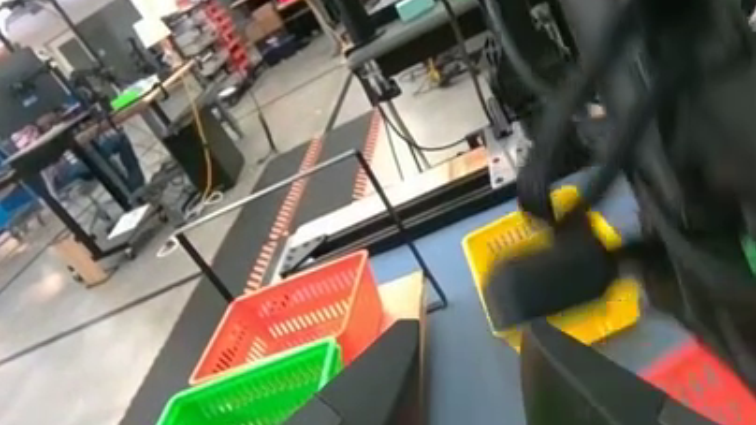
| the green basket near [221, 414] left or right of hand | left |
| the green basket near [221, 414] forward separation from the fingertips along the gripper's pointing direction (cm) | 30.2 |
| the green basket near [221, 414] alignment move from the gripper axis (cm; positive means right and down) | [-16.5, 23.6] |
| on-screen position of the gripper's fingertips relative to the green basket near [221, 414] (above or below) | above |
